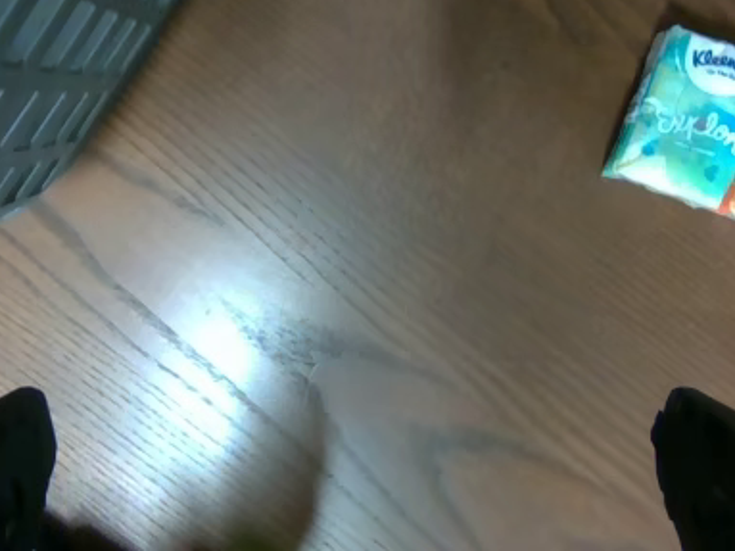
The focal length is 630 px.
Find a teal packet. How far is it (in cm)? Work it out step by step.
Position in the image: (709, 81)
Endpoints: (664, 193), (720, 40)
Apparent size = √((720 - 664)² + (193 - 40)²) = 163 px
True size ≈ 7.3 cm
Depth = focal length · true size / apparent size = 630 · 7.3 / 163 = 28.2 cm
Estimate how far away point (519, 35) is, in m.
0.312
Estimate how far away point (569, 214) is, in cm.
32.1
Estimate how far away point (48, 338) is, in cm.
34.1
